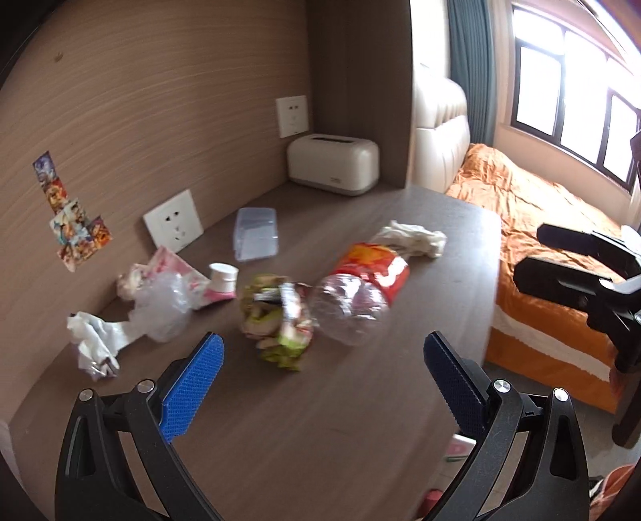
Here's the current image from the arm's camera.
<question>What depth would a depth sensor at the camera report for point (223,242)? (Unit: centimetres) A rough figure will do. Answer in a sentence.</question>
<answer>Point (223,242) sits 36 cm from the camera.</answer>
<question>What depth would a depth sensor at the camera report for point (162,236)? (Unit: centimetres) A rough figure will do. Answer in a sentence.</question>
<answer>Point (162,236) sits 31 cm from the camera.</answer>
<question>What depth would a depth sensor at the camera report for point (224,332)? (Unit: centimetres) A rough figure will do. Answer in a sentence.</question>
<answer>Point (224,332) sits 24 cm from the camera.</answer>
<question>What depth would a depth sensor at the camera report for point (152,131)? (Unit: centimetres) A rough figure will do. Answer in a sentence.</question>
<answer>Point (152,131) sits 24 cm from the camera.</answer>
<question>What depth would a depth sensor at the camera report for point (226,290)? (Unit: centimetres) A rough figure will do. Answer in a sentence.</question>
<answer>Point (226,290) sits 25 cm from the camera.</answer>
<question>What depth would a depth sensor at the camera report for point (164,201)? (Unit: centimetres) A rough figure will do. Answer in a sentence.</question>
<answer>Point (164,201) sits 30 cm from the camera.</answer>
<question>Checking: how far is point (395,438) from my camera right now? (Unit: centimetres) A rough figure will do. Answer in a sentence.</question>
<answer>The camera's distance to point (395,438) comes out to 15 cm.</answer>
